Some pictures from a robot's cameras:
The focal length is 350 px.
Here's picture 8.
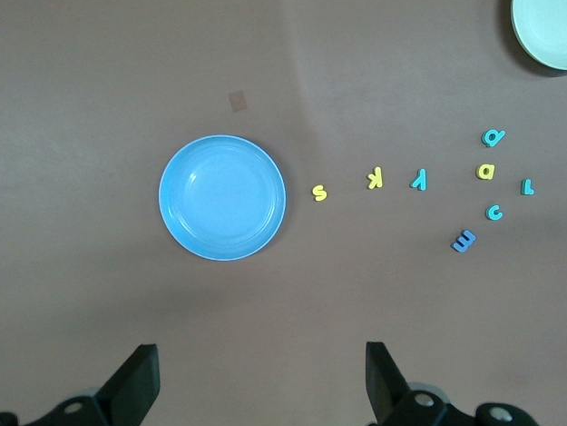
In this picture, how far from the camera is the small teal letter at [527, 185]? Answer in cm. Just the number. 57.9
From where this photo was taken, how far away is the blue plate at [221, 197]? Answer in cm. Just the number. 57.1
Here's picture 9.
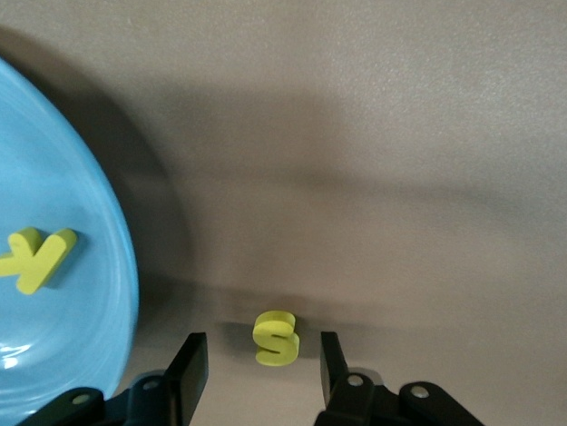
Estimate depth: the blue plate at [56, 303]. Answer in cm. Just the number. 15.9
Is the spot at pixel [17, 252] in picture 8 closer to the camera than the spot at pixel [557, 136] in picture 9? no
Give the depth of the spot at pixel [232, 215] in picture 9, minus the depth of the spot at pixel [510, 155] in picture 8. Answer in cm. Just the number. -42.9
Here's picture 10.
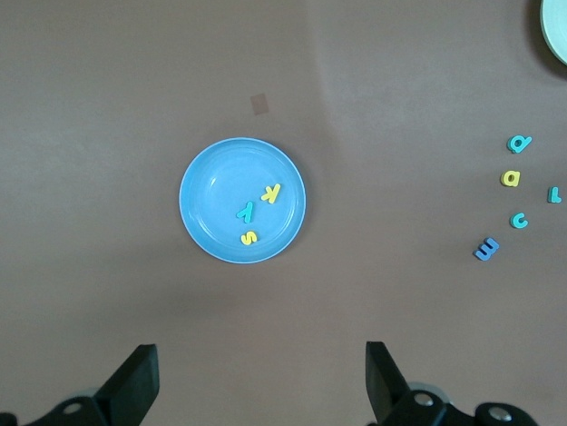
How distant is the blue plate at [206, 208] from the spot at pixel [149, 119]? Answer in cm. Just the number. 16.6
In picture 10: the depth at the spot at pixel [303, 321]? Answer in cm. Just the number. 60.0
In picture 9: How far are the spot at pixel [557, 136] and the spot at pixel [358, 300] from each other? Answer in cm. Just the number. 10.0
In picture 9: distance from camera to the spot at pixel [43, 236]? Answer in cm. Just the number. 15.0
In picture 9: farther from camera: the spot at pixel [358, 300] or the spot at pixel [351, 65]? spot at pixel [358, 300]
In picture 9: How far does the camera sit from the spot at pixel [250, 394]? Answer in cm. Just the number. 17.3
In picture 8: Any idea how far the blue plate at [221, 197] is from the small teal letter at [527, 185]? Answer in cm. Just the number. 50.8
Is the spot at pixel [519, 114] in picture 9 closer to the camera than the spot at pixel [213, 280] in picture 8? yes
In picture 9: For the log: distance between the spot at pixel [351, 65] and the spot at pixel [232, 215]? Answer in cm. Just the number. 7.4
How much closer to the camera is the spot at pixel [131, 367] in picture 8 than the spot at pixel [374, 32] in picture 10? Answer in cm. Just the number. 40.9
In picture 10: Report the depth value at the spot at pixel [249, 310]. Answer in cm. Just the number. 59.8
